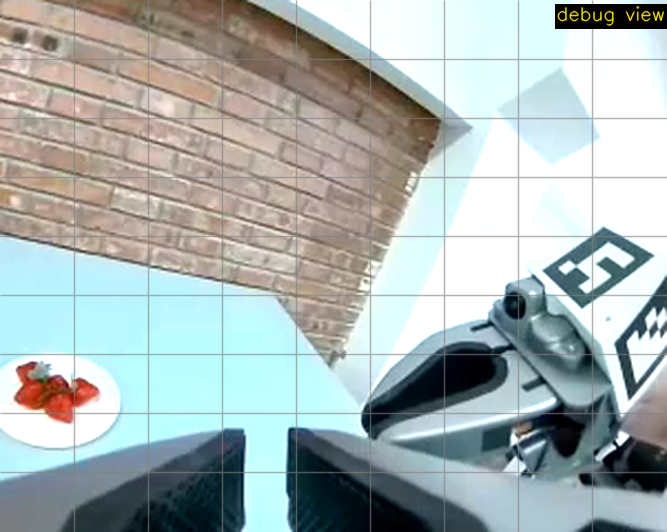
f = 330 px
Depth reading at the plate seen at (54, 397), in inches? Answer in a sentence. It's 10.4 inches away.
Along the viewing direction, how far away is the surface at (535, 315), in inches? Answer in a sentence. That's 8.4 inches.
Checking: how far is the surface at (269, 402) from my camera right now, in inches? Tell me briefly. Maybe 19.1 inches.
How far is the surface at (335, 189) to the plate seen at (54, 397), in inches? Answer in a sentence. I'd say 31.9 inches.
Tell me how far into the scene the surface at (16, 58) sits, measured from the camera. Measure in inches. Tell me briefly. About 16.5 inches.
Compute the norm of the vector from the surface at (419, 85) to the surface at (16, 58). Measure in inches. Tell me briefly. Straight line: 35.8 inches.
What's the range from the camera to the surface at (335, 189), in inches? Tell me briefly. 36.5 inches, roughly.
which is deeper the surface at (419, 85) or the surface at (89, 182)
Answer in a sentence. The surface at (419, 85) is more distant.
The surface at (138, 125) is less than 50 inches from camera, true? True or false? True.
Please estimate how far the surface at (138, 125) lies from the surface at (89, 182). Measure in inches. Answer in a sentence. It's about 6.6 inches.
